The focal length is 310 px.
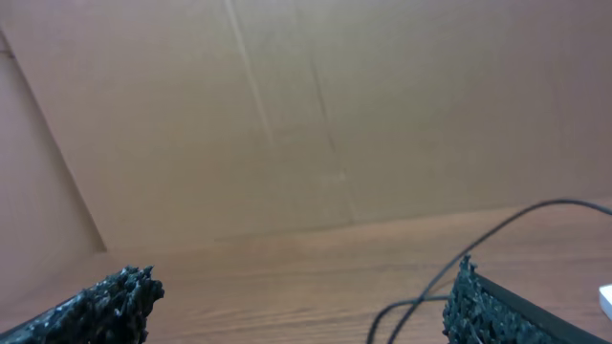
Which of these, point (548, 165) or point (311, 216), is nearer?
point (548, 165)

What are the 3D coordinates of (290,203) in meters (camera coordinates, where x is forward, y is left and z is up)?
(0.725, 0.030, -0.076)

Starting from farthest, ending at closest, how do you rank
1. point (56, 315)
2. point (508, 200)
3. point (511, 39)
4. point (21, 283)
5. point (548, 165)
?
1. point (21, 283)
2. point (508, 200)
3. point (548, 165)
4. point (511, 39)
5. point (56, 315)

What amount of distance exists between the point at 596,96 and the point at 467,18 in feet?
0.773

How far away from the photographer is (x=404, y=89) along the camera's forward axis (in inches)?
22.36

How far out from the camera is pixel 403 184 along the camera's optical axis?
2.056 feet

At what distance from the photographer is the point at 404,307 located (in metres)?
0.421

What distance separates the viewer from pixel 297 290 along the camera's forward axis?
20.68 inches

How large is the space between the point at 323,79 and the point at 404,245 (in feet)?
1.139

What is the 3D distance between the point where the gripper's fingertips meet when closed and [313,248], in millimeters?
559

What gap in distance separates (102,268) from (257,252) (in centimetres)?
50.9

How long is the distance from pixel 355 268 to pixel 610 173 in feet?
1.485

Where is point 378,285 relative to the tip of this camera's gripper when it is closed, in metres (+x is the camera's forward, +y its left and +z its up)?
(0.384, -0.116, -0.143)

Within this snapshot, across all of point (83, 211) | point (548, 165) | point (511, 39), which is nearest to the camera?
point (511, 39)

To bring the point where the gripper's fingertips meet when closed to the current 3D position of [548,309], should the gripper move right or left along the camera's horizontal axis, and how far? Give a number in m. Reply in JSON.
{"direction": "right", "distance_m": 0.284}

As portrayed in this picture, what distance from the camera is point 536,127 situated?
0.523m

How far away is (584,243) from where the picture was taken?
0.435 m

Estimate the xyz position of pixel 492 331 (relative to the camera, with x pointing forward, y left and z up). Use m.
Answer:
(0.077, -0.048, -0.040)

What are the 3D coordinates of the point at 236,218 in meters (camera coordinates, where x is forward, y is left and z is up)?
(0.789, 0.169, -0.121)

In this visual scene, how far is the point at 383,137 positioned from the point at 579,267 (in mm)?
347

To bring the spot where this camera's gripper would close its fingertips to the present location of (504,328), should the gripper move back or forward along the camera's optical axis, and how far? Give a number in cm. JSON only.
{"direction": "back", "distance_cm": 2.3}

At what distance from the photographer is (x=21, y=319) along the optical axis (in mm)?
709

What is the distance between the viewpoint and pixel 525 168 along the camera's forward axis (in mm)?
548

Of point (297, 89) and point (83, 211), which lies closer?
point (297, 89)

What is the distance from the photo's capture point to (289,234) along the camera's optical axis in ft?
2.404

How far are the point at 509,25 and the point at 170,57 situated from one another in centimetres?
65.9

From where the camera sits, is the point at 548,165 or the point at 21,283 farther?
the point at 21,283
